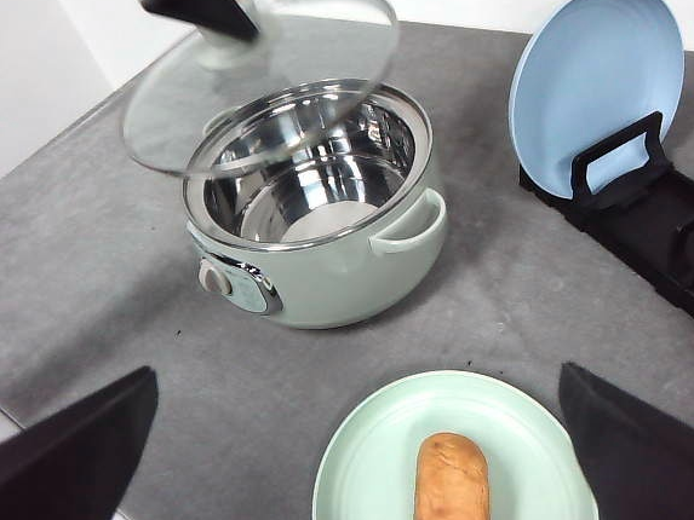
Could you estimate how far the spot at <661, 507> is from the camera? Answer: Somewhere near 8.1 cm.
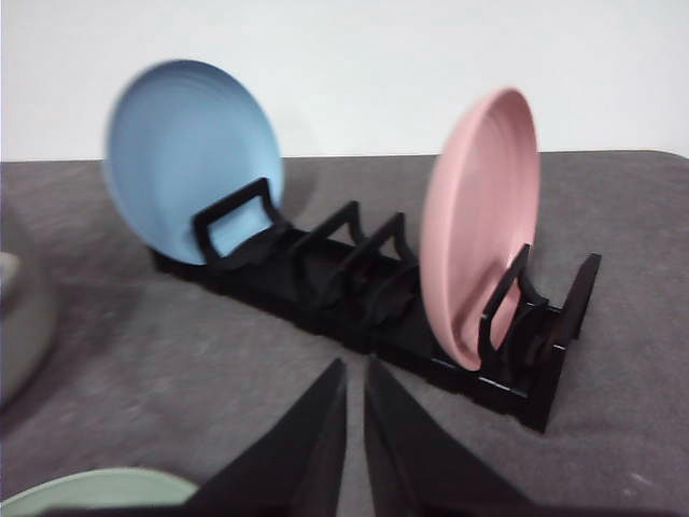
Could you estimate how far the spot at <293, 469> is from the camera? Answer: Somewhere near 6.7 cm.
